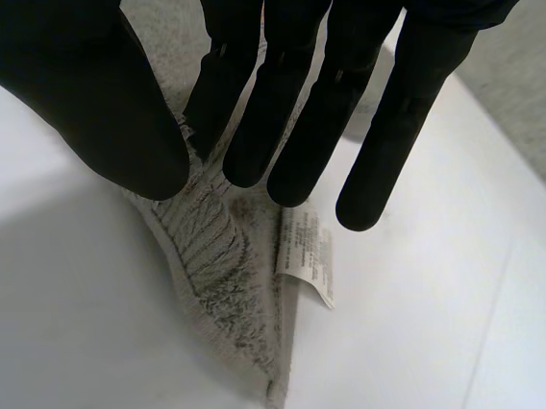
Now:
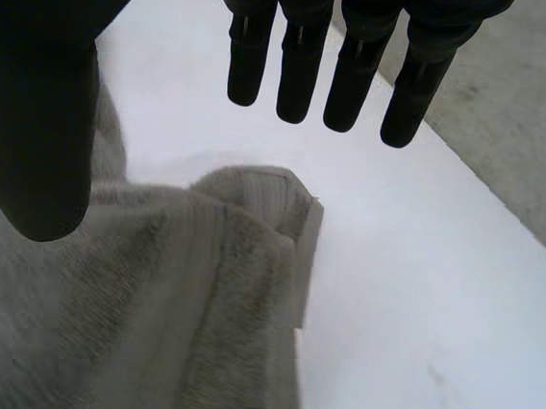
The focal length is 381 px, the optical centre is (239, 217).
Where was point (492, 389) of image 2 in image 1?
[426, 236]
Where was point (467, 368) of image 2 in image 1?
[402, 213]
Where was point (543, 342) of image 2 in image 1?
[480, 206]
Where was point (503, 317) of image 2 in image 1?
[444, 176]
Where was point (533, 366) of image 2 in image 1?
[469, 225]
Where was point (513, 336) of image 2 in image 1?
[452, 195]
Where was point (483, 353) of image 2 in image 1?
[419, 203]
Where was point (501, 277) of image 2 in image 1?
[446, 143]
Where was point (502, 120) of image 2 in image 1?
out of view
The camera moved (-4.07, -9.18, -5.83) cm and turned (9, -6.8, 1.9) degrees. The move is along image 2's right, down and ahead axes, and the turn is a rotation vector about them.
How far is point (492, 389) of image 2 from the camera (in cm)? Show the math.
Same point in image 1: (426, 236)
Lens distortion: small
With the camera's turn undone = (426, 236) rotated by (-9, 6.8, -1.9) degrees = (492, 293)
Shift in y = 293 − 389 = -96 px
Pixels from centre = 293 − 217 = 76 px
Depth = (focal length × move down − pixels from centre × move ahead) ÷ shift = (381 × (-9.18) − 76 × (-5.83)) ÷ (-96) = (-3497.58 − (-443.08)) ÷ (-96) = -3054.5 ÷ (-96) = 31.8 cm
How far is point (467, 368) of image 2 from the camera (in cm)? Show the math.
Same point in image 1: (402, 213)
Lens distortion: small
With the camera's turn undone = (402, 213) rotated by (-9, 6.8, -1.9) degrees = (461, 268)
Shift in y = 268 − 368 = -100 px
Pixels from centre = 268 − 217 = 51 px
Depth = (focal length × move down − pixels from centre × move ahead) ÷ shift = (381 × (-9.18) − 51 × (-5.83)) ÷ (-100) = (-3497.58 − (-297.33)) ÷ (-100) = -3200.25 ÷ (-100) = 32.0 cm
